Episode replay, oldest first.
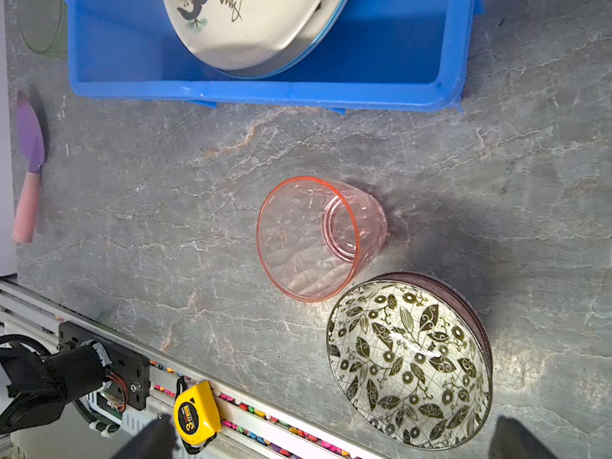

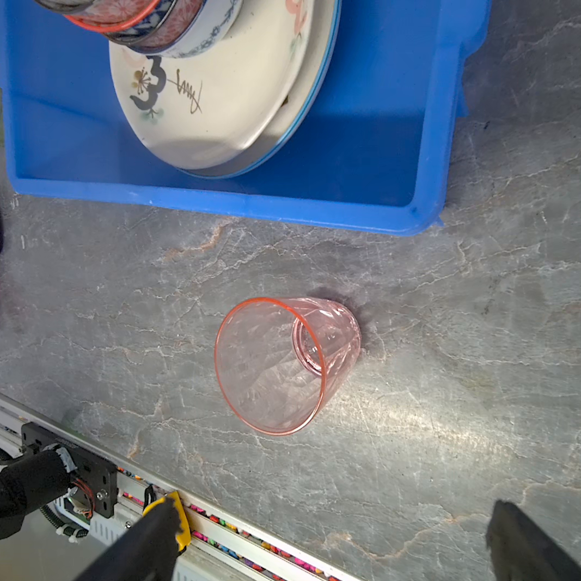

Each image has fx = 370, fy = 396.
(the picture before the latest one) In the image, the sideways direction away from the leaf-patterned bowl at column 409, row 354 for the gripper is left.
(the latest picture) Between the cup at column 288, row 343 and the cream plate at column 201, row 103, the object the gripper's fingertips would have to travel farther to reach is the cream plate.
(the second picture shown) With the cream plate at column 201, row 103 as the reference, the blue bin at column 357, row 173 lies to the right in the picture.
